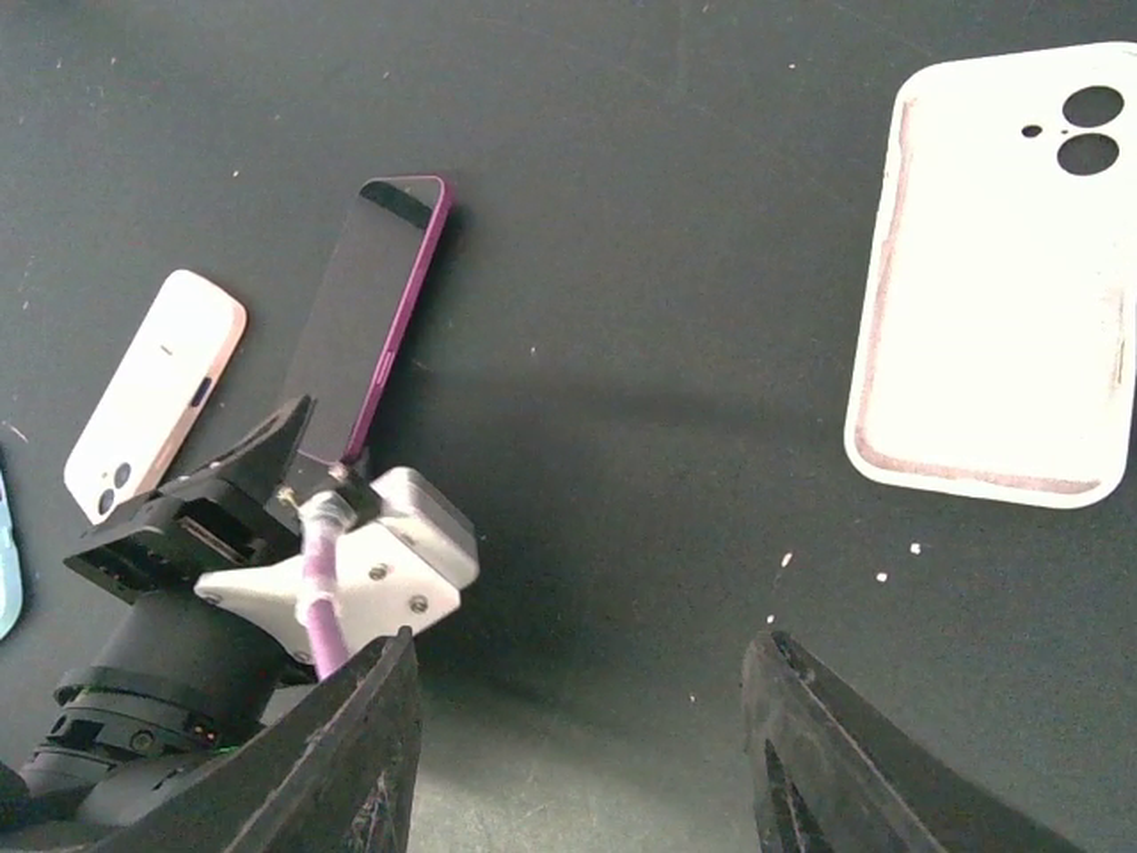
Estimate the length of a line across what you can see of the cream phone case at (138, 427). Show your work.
True size ≈ 15.2 cm
Endpoints: (89, 518), (214, 287)
Size in pixels = √((214 − 89)² + (518 − 287)²) = 263 px
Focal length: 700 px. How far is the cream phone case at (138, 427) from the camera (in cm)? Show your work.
Depth = focal length × true size ÷ size in pixels = 700 × 15.2 ÷ 263 = 40.5 cm
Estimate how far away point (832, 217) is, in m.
0.258
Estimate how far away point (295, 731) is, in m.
0.069
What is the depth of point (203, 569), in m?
0.223
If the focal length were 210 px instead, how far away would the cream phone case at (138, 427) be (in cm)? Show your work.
Depth = focal length × true size ÷ size in pixels = 210 × 15.2 ÷ 263 = 12.1 cm
